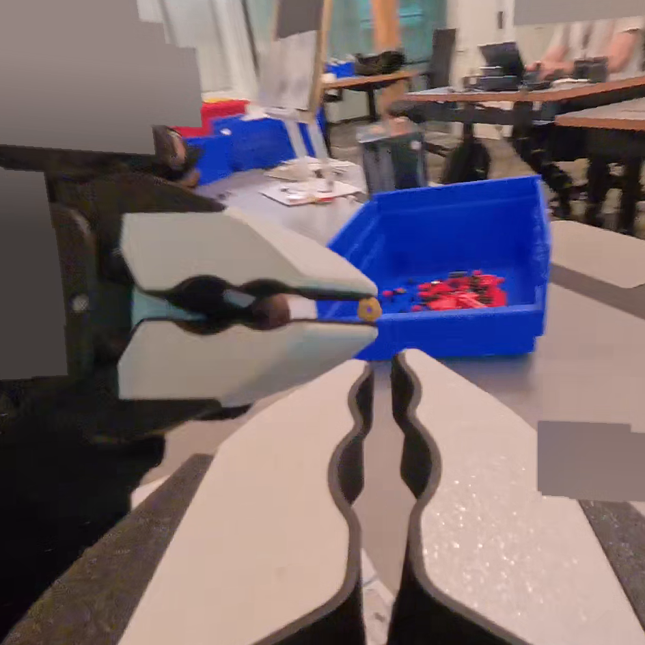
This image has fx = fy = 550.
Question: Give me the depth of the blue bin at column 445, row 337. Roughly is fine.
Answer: 49 cm

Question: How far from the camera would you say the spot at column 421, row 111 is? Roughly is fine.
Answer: 341 cm

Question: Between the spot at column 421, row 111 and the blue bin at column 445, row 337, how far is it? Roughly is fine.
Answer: 320 cm

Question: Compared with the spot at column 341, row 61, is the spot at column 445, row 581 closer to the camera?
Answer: yes

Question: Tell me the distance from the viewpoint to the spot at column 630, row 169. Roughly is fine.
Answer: 232 cm

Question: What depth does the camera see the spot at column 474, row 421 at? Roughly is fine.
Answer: 10 cm

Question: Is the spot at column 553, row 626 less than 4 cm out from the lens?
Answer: no

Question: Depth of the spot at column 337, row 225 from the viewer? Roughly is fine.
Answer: 101 cm

